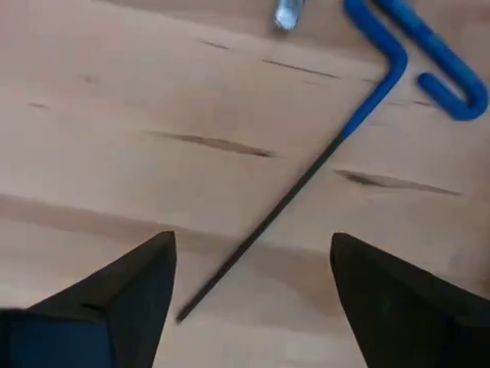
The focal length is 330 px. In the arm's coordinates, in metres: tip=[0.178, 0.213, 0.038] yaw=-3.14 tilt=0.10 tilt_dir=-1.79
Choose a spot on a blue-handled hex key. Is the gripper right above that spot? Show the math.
Blue-handled hex key: pixel (395, 63)
Going straight down, the gripper lands at: (243, 200)
Offset right in the image ≈ 0.064 m
Offset up in the image ≈ 0.061 m
Image right, in the arm's axes = (cos(yaw), sin(yaw)) = (cos(-3.14), sin(-3.14)) = (-1.000, -0.002)
Image up, in the arm's axes = (-sin(yaw), cos(yaw)) = (0.002, -1.000)
Move = offset right × image right + offset up × image up = 0.064 × (-1.000, -0.002) + 0.061 × (0.002, -1.000) = (-0.064, -0.061) m
Goal = tip + move = (0.178, 0.213) + (-0.064, -0.061) = (0.114, 0.152) m
Length of the move = √((-0.064)² + (-0.061)²) = 0.088 m
Lined up (within 0.02 m)? 0.088 ≥ 0.02, so no
